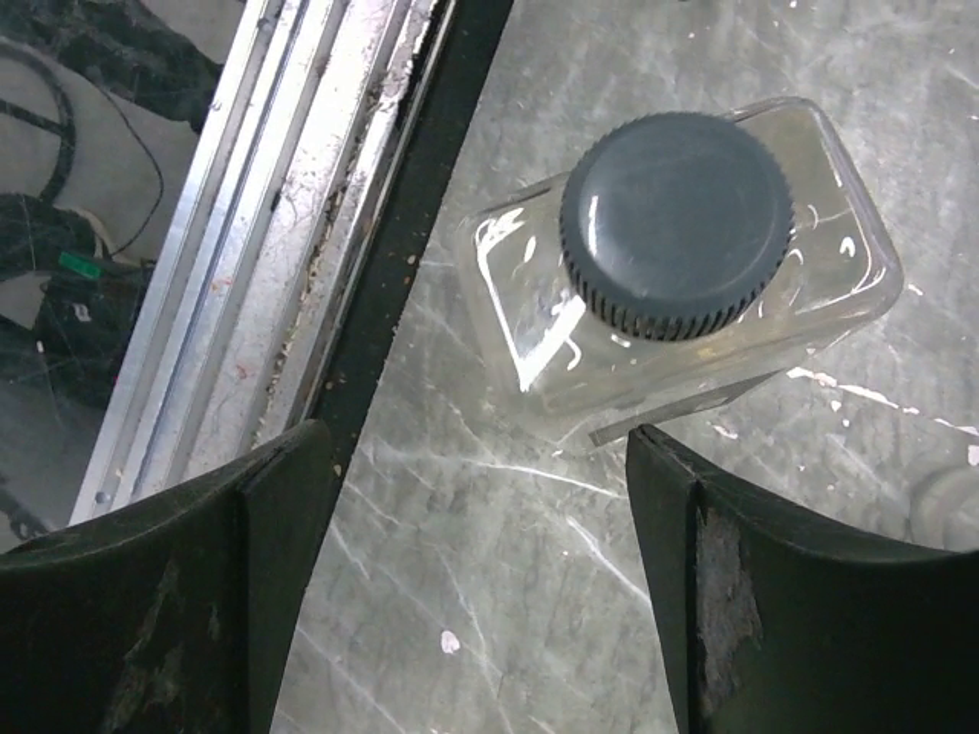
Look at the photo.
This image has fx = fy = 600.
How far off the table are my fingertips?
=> ~0.125 m
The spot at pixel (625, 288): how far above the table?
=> ~0.181 m
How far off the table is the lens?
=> ~0.273 m
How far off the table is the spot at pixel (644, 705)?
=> ~0.000 m
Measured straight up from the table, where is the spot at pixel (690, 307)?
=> ~0.181 m
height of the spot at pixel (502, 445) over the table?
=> ~0.000 m
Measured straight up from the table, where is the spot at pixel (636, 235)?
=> ~0.180 m
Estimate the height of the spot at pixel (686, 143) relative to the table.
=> ~0.179 m
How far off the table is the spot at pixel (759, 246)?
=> ~0.182 m
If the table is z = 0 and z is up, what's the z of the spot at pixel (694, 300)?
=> ~0.182 m
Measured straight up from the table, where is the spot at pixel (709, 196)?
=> ~0.181 m
